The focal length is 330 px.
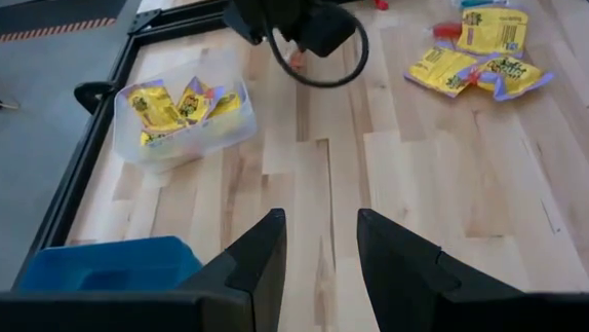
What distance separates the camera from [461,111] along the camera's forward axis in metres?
0.404

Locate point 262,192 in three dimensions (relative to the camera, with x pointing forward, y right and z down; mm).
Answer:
(410, -40, 33)

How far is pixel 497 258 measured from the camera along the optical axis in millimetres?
313

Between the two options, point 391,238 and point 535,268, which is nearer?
point 391,238

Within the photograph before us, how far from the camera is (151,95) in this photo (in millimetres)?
459

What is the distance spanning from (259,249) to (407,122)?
0.376 m

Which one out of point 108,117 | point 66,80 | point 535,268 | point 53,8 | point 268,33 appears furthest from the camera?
point 53,8

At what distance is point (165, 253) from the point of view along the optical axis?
0.355m

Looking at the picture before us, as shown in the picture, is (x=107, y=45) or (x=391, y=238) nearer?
(x=391, y=238)

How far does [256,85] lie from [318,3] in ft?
0.529

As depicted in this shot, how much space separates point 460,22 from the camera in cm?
48.1

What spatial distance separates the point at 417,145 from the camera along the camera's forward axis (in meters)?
0.395

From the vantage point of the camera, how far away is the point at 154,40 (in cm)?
63.6

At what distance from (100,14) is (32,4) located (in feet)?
3.401

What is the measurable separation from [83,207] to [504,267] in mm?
519

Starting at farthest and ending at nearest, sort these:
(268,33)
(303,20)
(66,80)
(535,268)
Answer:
1. (66,80)
2. (303,20)
3. (268,33)
4. (535,268)

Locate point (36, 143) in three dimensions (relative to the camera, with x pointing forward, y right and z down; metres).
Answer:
(1.986, -1.569, -0.137)

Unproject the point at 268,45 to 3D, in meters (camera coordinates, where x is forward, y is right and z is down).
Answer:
(0.554, -0.044, -0.201)

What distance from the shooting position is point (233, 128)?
439mm

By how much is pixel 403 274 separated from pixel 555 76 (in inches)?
17.99

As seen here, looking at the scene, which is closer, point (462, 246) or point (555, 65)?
point (462, 246)

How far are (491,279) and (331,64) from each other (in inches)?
18.46

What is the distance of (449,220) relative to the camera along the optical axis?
0.341m
